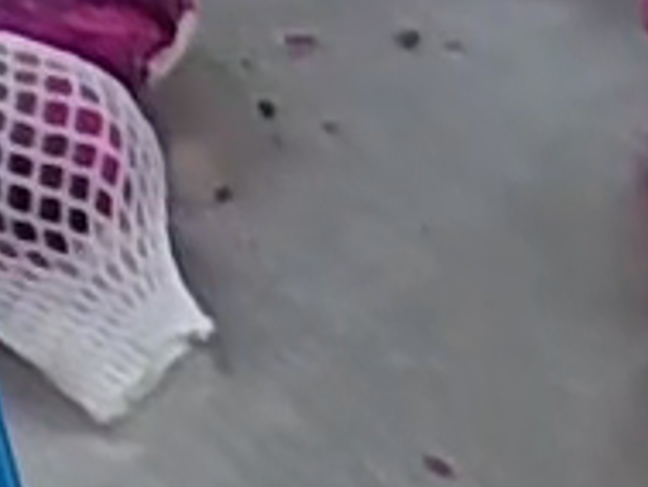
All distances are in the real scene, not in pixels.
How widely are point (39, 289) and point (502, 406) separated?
6.94 inches

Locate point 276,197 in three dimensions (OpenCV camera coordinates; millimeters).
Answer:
(-21, -20, 916)

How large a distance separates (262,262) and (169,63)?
0.113 m

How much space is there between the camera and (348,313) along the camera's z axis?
0.852 meters

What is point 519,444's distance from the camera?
2.475 feet

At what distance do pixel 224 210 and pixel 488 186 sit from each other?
113 millimetres

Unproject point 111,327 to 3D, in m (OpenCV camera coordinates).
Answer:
(-0.080, 0.031, 0.798)

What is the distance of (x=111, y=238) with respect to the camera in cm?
80.6

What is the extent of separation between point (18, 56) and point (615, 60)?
0.272m

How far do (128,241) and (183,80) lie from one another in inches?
6.06

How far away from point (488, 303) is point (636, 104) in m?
0.130

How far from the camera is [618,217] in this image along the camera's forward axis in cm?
88.3

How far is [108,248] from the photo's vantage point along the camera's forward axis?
0.805 metres

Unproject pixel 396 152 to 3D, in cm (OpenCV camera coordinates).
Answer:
(3.1, -3.9, 92.1)

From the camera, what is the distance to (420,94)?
96.2 cm

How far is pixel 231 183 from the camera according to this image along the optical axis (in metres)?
0.923

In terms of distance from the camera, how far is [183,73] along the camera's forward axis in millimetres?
947

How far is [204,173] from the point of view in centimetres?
92.7
